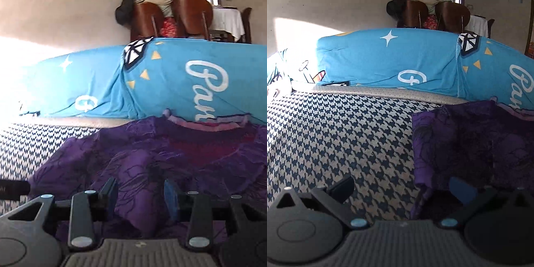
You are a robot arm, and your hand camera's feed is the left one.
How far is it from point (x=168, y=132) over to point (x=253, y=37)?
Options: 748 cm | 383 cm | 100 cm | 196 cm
383 cm
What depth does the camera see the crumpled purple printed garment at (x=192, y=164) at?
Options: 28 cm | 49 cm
28 cm
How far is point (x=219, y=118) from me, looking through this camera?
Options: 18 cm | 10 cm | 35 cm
35 cm
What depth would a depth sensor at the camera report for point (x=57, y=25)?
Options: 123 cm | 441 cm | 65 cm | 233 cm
123 cm
